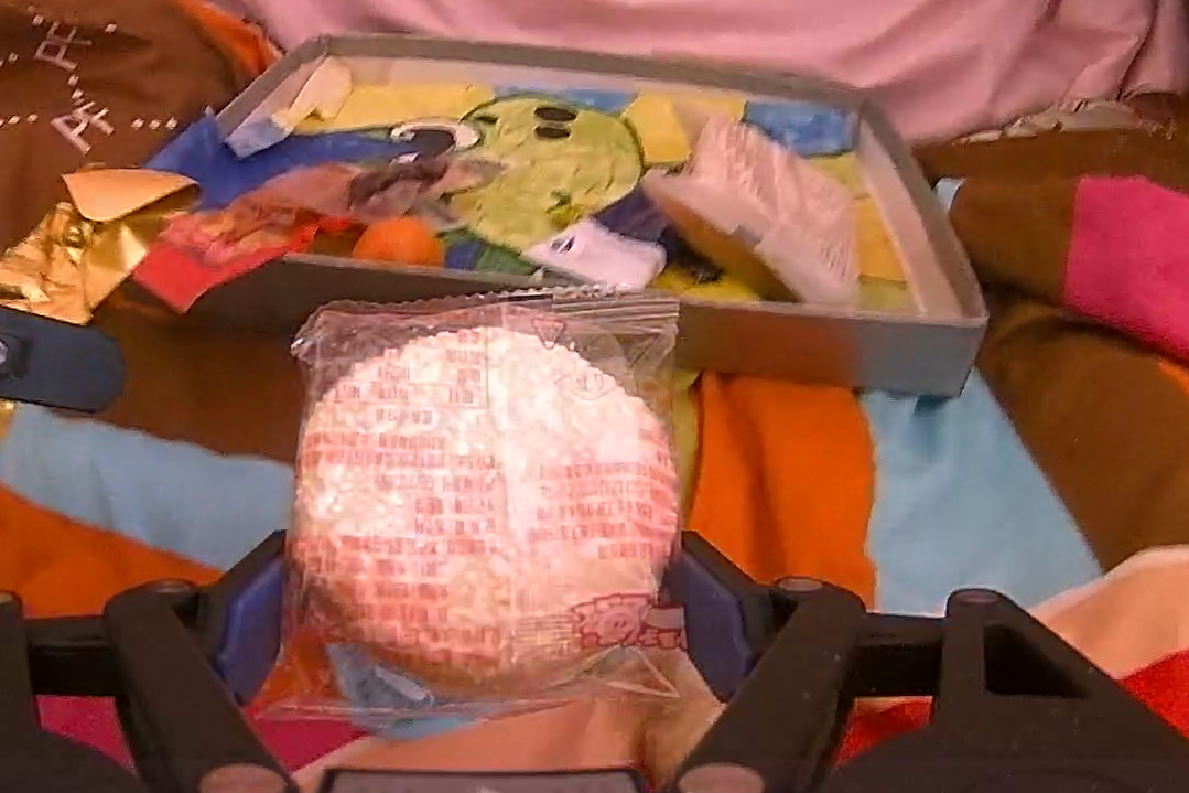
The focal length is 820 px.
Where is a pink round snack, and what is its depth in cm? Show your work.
Position in the image: (484, 513)
Endpoints: (296, 490), (678, 529)
Size in the image = √((678 - 296)² + (529 - 490)²) = 384 px
Real size ≈ 6.3 cm
Distance from the camera = focal length × real size / size in the image = 820 × 6.3 / 384 = 13.5 cm
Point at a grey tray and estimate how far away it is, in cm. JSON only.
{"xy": [925, 349], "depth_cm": 26.4}
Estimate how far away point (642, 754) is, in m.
0.20
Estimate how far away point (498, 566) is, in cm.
12.3
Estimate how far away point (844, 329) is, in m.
0.27
